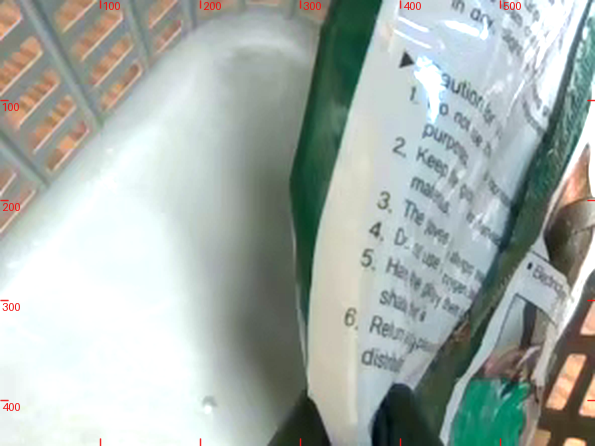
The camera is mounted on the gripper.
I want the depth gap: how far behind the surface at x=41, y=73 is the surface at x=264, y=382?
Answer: 2.7 inches
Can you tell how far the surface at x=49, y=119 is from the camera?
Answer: 10.2 inches
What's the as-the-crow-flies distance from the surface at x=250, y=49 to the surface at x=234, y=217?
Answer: 3.4 inches
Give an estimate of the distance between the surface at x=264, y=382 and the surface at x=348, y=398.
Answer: 9.0 inches
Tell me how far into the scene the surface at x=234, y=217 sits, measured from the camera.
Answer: 12.4 inches
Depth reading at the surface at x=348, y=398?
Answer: 3.2 inches
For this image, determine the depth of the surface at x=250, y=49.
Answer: 13.0 inches
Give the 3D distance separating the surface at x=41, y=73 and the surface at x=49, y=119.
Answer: 1.1 inches
